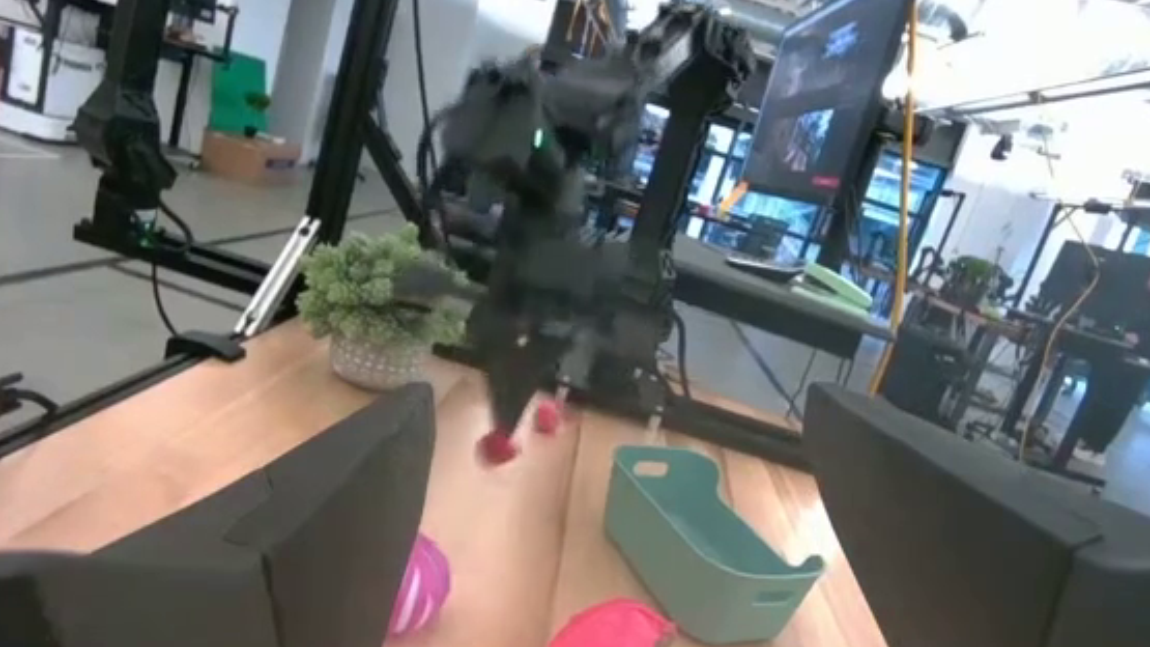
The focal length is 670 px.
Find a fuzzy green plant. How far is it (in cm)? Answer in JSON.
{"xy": [345, 303], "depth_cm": 57.3}
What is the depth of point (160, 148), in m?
0.80
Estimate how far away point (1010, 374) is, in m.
4.31
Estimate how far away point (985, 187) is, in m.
4.70
